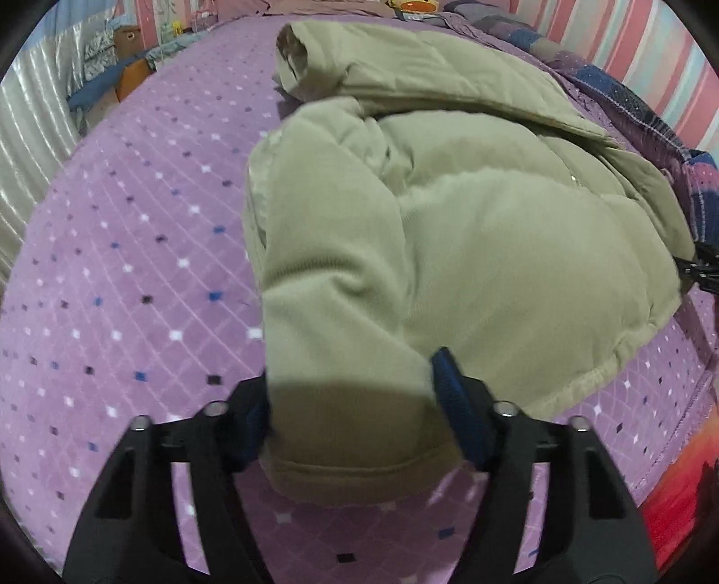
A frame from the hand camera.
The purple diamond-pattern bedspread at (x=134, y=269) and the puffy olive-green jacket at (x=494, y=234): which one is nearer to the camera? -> The puffy olive-green jacket.
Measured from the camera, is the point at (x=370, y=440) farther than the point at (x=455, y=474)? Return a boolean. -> False
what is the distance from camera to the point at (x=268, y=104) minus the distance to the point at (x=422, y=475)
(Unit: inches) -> 7.8 inches.
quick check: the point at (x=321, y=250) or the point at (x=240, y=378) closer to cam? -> The point at (x=321, y=250).
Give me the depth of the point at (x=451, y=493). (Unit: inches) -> 4.9 inches.
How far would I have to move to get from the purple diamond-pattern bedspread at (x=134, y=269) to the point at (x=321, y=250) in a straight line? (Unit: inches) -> 6.9 inches.
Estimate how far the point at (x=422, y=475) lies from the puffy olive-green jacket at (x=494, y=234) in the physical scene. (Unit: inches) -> 4.9 inches.
